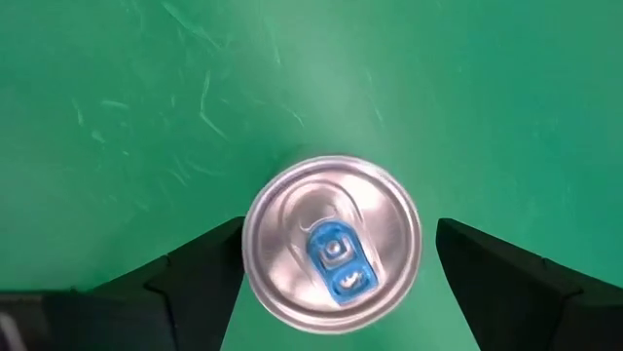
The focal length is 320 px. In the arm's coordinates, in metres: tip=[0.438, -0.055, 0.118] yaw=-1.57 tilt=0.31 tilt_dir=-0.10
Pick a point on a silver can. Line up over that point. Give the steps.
Silver can: at (332, 233)
Going straight down, the gripper lands at: (343, 230)
Offset right in the image ≈ -0.006 m
Offset up in the image ≈ 0.005 m
Image right, in the arm's axes = (cos(yaw), sin(yaw)) = (cos(-1.57), sin(-1.57)) = (0.001, -1.000)
Image up, in the arm's axes = (-sin(yaw), cos(yaw)) = (1.000, 0.001)
Move = offset right · image right + offset up · image up = -0.006 · (0.001, -1.000) + 0.005 · (1.000, 0.001) = (0.005, 0.006) m
New position = tip + move = (0.438, -0.055) + (0.005, 0.006) = (0.443, -0.049) m
Distance to move = √(0.005² + 0.006²) = 0.008 m
Lined up before the move (within 0.02 m)? 0.008 < 0.02, so yes
